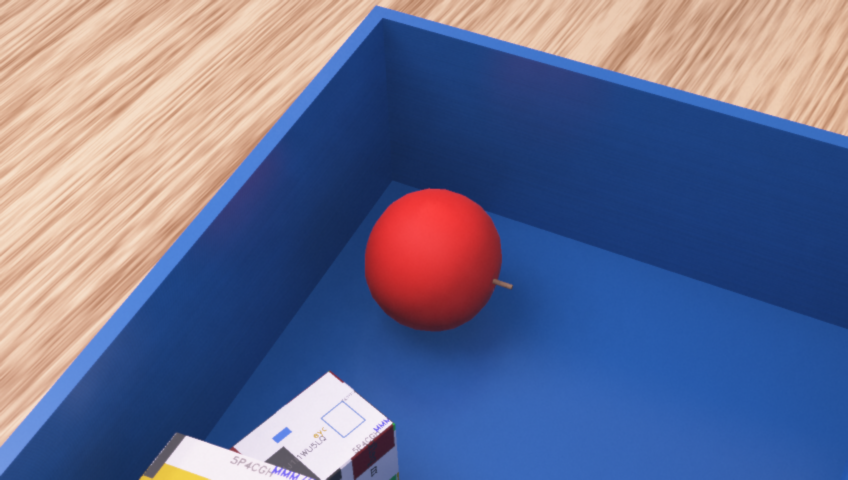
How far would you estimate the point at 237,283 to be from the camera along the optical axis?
592 mm

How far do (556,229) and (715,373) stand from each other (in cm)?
12.3

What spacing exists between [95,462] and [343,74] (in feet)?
0.74

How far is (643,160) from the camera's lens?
63.5 centimetres

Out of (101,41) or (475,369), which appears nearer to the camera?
(475,369)

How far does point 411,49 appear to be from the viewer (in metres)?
0.66

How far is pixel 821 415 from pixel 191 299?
1.013ft

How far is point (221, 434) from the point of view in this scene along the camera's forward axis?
24.21 inches

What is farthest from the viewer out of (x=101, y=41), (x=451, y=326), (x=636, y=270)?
(x=101, y=41)

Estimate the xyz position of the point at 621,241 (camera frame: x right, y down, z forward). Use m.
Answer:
(0.107, 0.001, 0.682)

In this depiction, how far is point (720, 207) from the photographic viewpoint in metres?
0.63

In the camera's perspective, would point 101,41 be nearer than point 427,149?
No

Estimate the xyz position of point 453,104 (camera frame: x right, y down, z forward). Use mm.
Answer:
(16, -72, 669)

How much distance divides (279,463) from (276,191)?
134 millimetres

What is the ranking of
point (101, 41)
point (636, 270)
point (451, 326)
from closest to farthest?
point (451, 326), point (636, 270), point (101, 41)

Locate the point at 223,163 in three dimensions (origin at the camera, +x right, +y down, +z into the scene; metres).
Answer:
(-0.120, -0.046, 0.754)

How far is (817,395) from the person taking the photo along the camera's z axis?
62.2cm

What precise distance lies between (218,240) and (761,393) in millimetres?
278

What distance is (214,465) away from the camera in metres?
0.50

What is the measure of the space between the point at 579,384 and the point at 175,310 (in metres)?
0.21

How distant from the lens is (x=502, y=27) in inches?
33.00

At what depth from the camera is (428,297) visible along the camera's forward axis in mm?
610

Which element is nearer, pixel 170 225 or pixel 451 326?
pixel 451 326
